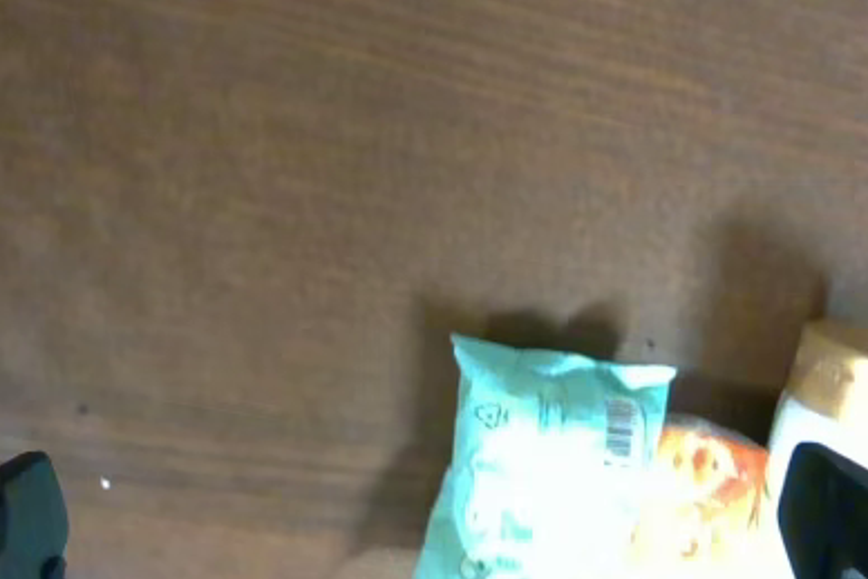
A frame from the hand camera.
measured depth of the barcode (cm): 25
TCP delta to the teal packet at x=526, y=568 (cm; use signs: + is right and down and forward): +3, +14, +10
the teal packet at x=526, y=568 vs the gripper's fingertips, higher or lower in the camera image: lower
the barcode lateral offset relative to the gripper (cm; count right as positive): +7
